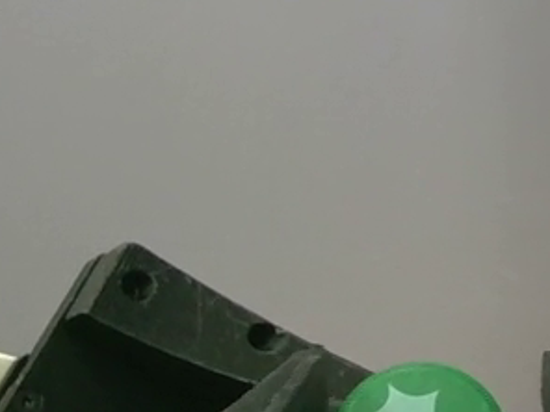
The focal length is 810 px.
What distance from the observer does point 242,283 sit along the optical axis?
0.642m

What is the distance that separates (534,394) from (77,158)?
462mm

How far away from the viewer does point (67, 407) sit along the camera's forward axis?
200mm

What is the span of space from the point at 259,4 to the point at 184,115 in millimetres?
95

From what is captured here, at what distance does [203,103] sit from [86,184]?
97mm

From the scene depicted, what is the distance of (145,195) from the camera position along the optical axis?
1.986 ft

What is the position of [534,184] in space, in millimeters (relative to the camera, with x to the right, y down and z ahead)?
(226, -18, 680)

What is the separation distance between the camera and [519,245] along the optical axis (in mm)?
693

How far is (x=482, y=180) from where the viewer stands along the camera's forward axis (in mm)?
667

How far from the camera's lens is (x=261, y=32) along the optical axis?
58.9cm

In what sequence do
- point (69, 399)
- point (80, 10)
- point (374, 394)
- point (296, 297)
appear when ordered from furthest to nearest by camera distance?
point (296, 297) > point (80, 10) > point (69, 399) > point (374, 394)

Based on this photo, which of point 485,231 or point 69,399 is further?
point 485,231

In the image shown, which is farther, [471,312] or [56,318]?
[471,312]

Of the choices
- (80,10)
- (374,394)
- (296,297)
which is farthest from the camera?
(296,297)

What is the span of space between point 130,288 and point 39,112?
390mm

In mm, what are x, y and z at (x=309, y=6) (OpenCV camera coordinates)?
(26, -146, 591)

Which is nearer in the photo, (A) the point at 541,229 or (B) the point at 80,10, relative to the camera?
(B) the point at 80,10

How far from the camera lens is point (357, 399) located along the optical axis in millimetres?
137

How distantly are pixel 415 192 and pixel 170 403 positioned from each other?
1.540 ft

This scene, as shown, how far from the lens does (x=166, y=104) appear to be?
23.21 inches

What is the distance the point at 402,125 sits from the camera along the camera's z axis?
635mm

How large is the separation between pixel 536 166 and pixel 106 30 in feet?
1.185

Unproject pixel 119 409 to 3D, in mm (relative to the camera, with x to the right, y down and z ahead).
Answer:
(-35, 48, 206)
